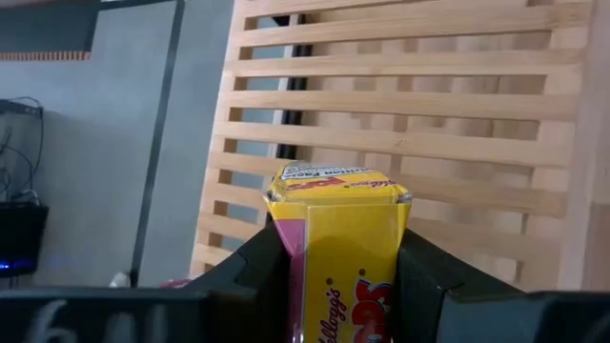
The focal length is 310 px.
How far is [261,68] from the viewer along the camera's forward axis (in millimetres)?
256

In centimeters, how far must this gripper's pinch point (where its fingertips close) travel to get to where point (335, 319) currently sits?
3.6

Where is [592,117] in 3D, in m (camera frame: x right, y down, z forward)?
(0.276, -0.054, 0.295)

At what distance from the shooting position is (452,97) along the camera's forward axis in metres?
0.194

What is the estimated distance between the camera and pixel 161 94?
1.731 metres

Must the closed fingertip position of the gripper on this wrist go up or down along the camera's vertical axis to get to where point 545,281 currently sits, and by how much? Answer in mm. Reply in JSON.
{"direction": "down", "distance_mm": 39}

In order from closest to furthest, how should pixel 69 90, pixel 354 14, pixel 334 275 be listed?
pixel 334 275
pixel 354 14
pixel 69 90

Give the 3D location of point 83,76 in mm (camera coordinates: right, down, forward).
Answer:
(-1505, -656, 2053)

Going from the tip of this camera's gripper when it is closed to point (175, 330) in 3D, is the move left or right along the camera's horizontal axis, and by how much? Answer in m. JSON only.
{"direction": "left", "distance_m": 0.026}

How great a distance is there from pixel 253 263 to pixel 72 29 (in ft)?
9.358

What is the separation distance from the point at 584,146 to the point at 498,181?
0.196m

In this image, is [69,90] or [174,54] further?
[69,90]

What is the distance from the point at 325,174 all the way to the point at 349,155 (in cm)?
13.0

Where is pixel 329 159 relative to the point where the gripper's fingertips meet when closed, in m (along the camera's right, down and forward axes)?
(0.007, -0.030, 0.125)

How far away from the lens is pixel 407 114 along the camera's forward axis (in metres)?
0.205

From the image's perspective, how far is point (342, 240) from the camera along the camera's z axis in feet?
0.255

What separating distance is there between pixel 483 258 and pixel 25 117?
3.117m

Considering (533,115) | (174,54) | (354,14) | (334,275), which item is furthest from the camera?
(174,54)

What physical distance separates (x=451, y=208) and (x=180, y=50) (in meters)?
1.843

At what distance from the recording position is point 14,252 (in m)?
1.996

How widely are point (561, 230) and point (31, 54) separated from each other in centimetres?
328.3

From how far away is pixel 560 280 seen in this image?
0.534 ft

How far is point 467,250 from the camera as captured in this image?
0.599ft

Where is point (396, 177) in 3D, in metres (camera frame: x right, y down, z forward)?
(0.059, 0.002, 0.204)

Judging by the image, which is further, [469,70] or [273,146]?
[273,146]

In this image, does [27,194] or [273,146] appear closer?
[273,146]

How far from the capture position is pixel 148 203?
1.693m
